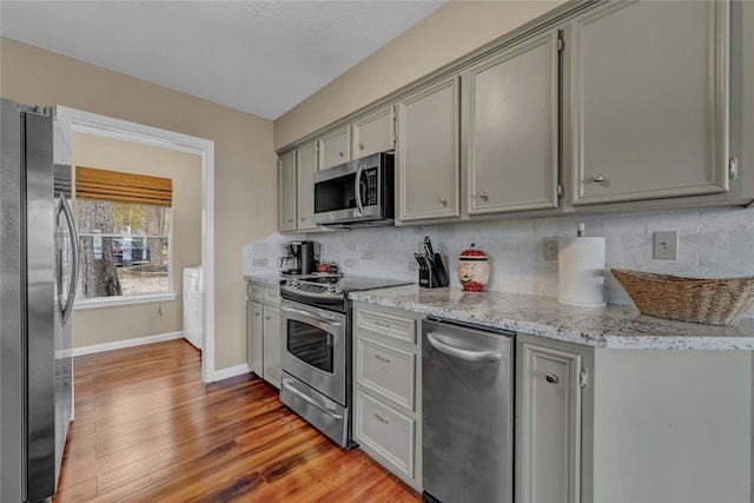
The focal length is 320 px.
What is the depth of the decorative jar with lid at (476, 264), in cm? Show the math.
Edges: (474, 243), (474, 292)
Physical span ≈ 27.8 cm
Span in pixels = 292 - 243 = 49 px
Distance = focal length * physical span / span in pixels = 320 * 27.8 / 49 = 181.6 cm
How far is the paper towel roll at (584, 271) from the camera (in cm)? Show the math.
Edges: (582, 236), (582, 306)
Physical span ≈ 30.4 cm
Span in pixels = 306 - 236 = 70 px
Distance = focal length * physical span / span in pixels = 320 * 30.4 / 70 = 139.0 cm
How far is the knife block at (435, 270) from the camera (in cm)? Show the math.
Edges: (436, 253), (436, 288)
Physical span ≈ 22.5 cm
Span in pixels = 288 - 253 = 35 px
Distance = focal length * physical span / span in pixels = 320 * 22.5 / 35 = 205.7 cm
